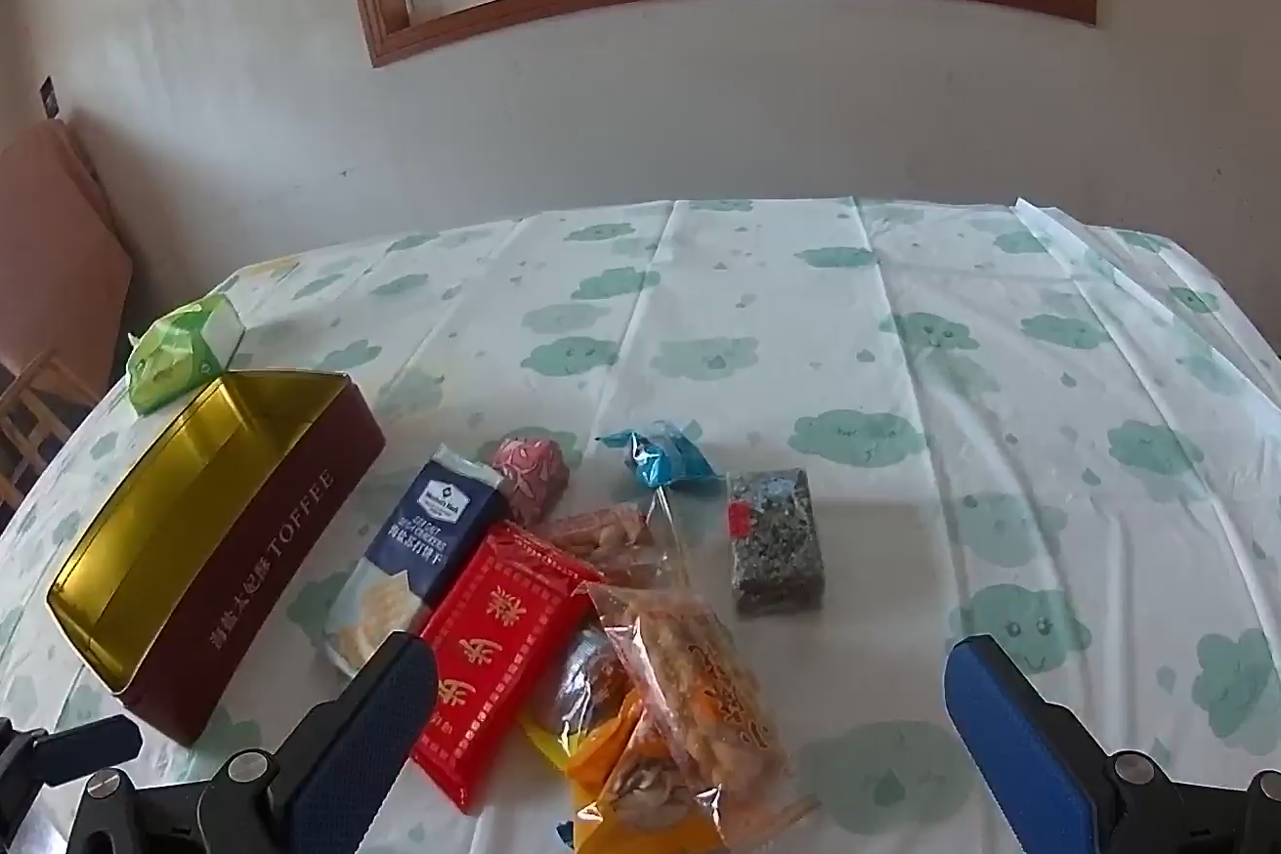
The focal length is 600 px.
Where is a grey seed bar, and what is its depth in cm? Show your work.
Location: (775, 543)
Opposite edges: (731, 546), (819, 538)
Size in pixels = √((819 − 731)² + (546 − 538)²) = 88 px
True size ≈ 3.6 cm
Distance from the camera = focal length × true size ÷ size in pixels = 600 × 3.6 ÷ 88 = 24.5 cm
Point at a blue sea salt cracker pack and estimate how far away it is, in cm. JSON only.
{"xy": [423, 558], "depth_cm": 24.5}
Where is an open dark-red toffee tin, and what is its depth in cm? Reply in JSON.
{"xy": [267, 553], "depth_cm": 26.2}
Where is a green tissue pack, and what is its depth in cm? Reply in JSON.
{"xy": [179, 353], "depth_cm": 43.9}
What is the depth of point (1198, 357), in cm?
33.3
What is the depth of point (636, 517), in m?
0.26
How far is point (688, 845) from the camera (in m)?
0.16
